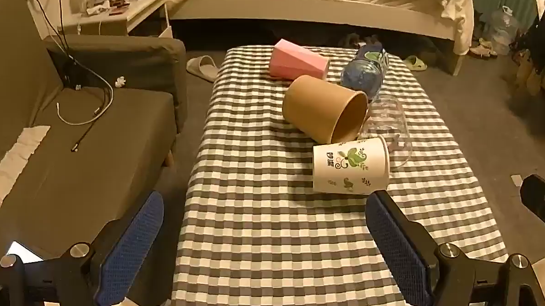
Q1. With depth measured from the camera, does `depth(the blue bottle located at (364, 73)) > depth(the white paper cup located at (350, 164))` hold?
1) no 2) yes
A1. 2) yes

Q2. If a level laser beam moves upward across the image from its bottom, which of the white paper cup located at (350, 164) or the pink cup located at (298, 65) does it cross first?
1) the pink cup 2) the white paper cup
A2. 2) the white paper cup

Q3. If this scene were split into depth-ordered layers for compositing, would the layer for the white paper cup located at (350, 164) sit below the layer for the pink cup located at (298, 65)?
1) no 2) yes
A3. 1) no

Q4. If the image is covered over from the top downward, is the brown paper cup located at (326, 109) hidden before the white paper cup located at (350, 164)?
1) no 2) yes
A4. 2) yes

